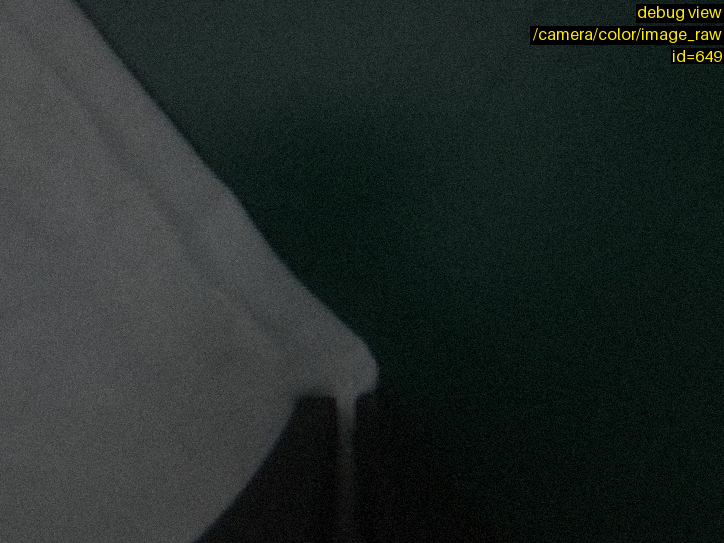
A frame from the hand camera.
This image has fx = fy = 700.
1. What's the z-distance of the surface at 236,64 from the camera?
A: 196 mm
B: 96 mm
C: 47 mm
B
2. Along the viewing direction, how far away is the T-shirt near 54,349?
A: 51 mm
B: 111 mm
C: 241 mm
B
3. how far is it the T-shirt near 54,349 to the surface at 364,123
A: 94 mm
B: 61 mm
B
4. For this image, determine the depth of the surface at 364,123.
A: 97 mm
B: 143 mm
A
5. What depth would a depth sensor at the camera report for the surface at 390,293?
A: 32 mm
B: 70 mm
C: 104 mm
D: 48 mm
C
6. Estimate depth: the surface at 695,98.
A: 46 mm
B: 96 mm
B
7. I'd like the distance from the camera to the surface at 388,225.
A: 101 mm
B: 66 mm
A
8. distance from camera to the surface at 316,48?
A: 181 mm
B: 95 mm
B
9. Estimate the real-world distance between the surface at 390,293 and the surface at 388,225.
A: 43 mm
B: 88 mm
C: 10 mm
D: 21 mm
C
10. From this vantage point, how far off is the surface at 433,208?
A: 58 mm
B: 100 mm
B
